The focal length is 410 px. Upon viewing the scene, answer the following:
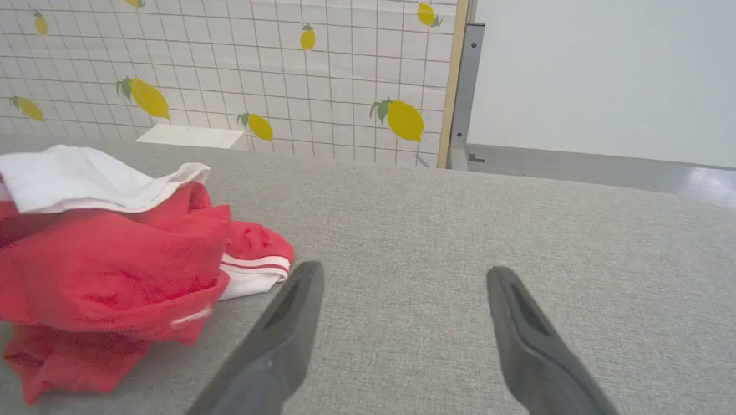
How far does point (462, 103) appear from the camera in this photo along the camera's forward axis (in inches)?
41.07

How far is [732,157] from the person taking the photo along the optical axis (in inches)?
40.71

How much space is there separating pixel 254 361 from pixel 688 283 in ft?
1.136

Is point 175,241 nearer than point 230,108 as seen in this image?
Yes

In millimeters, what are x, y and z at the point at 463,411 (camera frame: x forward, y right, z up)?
(207, 51, -107)

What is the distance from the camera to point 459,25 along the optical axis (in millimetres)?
797

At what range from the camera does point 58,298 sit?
17.9cm

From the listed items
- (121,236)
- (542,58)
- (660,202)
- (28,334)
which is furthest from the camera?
(542,58)

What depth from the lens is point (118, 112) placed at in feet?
3.357

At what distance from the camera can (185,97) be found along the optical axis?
97.4cm

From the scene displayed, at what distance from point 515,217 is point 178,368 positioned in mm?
282

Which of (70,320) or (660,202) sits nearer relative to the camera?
(70,320)

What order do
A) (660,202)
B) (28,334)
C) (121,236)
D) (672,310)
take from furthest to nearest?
(660,202) → (672,310) → (28,334) → (121,236)

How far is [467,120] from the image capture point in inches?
42.50

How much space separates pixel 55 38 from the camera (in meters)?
0.937

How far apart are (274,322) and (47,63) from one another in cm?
119.3

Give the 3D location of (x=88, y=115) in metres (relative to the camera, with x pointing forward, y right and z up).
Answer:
(1.040, -0.677, 0.224)

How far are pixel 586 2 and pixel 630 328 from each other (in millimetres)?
890

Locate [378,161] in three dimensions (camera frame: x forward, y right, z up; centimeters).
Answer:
(98.7, 2.7, 10.9)

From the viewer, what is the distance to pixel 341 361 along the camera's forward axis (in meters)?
0.231

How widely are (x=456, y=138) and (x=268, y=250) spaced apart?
0.889 metres

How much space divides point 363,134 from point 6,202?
796 mm

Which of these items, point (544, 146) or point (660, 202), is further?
point (544, 146)
